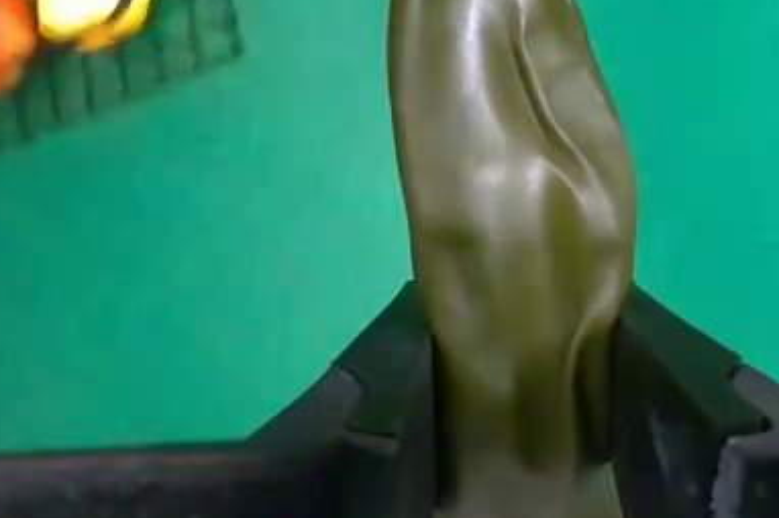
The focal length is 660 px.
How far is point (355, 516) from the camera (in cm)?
4.3
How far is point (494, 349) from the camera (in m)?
0.09
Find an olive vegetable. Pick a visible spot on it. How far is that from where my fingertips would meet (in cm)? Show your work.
Where the fingertips would meet: at (534, 310), depth ≈ 10.9 cm
Olive vegetable: at (510, 196), depth ≈ 8.5 cm
Forward = object depth − fingertip depth = 8.5 − 10.9 = -2.4 cm
Right of the fingertips ≈ -0.5 cm
Down from the fingertips ≈ -1.9 cm
Distance = √(forward² + right² + down²) = √((-2.4)² + (-0.5)² + (-1.9)²) = 3.1 cm
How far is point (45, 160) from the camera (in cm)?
44.8
